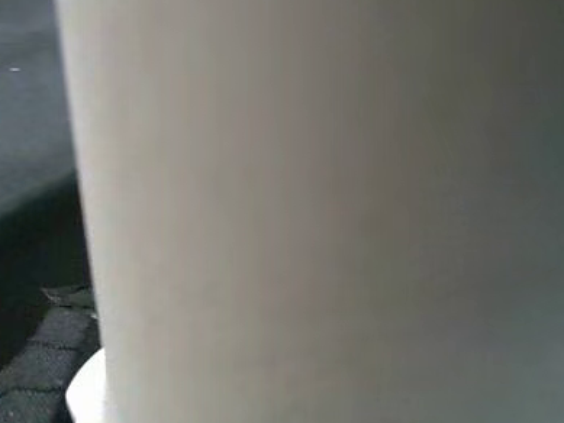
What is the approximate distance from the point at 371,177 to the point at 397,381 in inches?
0.72

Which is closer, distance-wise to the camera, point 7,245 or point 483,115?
point 483,115

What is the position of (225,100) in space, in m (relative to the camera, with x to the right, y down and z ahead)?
(-0.004, -0.008, 0.042)

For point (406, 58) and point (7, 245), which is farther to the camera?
point (7, 245)

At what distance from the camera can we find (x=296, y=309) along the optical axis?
0.047m

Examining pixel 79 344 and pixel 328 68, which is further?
pixel 79 344

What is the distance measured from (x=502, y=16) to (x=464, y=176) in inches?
0.40

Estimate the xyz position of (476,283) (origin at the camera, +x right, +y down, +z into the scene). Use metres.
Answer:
(0.014, 0.005, 0.045)

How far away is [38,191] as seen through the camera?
19.7 cm

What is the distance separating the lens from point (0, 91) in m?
0.220

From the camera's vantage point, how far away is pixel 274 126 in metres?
0.041

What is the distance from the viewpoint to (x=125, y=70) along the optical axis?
4.5cm

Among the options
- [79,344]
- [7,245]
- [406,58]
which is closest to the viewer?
[406,58]

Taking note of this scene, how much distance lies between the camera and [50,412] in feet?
0.200

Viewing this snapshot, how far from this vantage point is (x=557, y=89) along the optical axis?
39 millimetres

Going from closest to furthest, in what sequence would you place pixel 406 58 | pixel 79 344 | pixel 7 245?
pixel 406 58 < pixel 79 344 < pixel 7 245

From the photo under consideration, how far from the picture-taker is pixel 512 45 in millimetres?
38

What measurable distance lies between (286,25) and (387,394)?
0.031m

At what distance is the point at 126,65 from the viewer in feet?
0.148

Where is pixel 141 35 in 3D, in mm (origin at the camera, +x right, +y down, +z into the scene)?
(-11, -13, 44)

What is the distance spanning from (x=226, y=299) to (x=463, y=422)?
0.077ft
